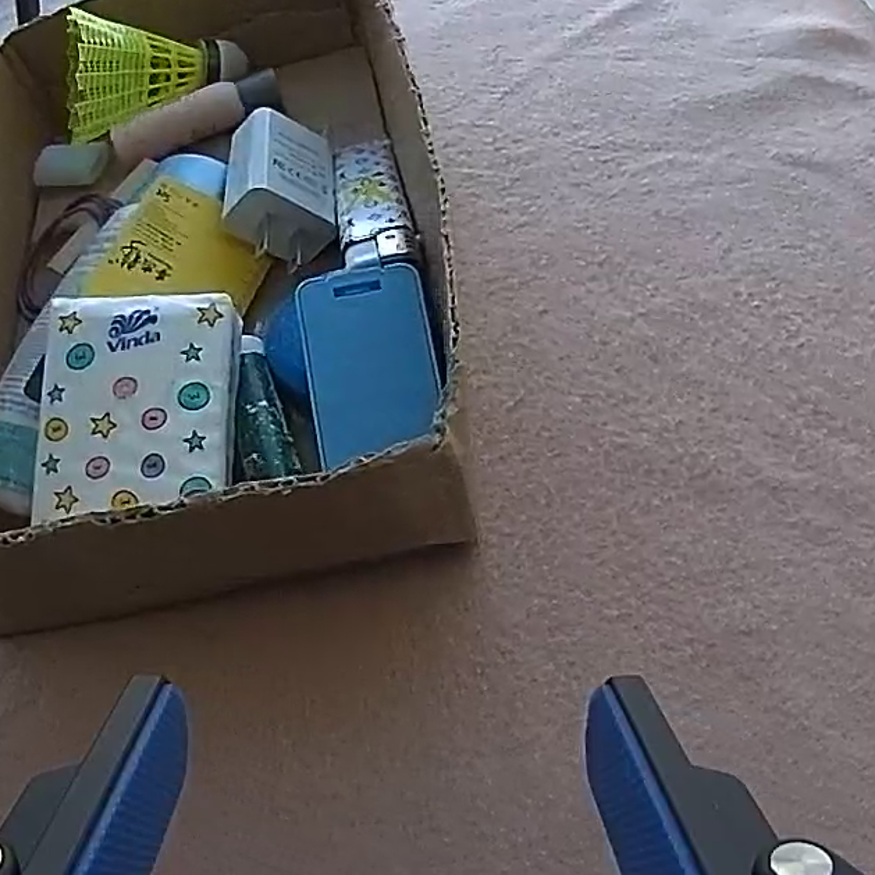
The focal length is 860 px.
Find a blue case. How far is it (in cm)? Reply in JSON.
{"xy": [366, 331], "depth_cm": 23.5}
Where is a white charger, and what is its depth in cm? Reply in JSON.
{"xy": [281, 162], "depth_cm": 27.2}
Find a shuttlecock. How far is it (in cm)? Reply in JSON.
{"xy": [118, 67], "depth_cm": 30.4}
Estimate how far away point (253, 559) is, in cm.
21.1
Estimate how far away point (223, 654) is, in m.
0.23
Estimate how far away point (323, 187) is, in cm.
28.1
